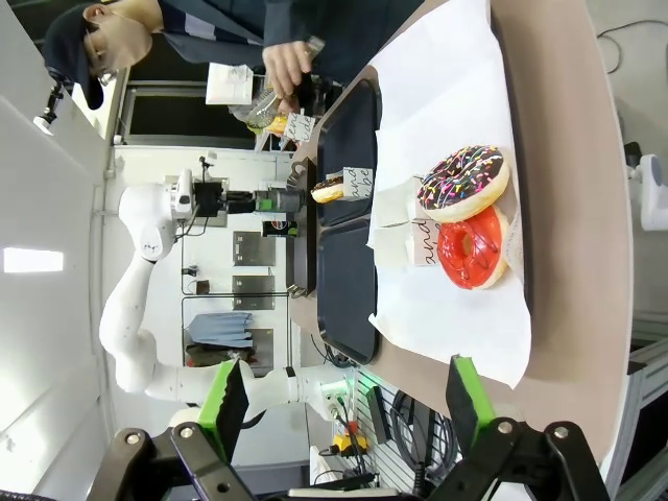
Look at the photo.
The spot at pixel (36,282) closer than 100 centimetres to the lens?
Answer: no
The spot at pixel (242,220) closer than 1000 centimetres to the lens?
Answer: yes
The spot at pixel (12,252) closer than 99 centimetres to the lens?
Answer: no
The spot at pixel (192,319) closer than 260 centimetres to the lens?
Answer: no
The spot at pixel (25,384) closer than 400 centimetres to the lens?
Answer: yes
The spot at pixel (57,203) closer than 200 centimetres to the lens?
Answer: no
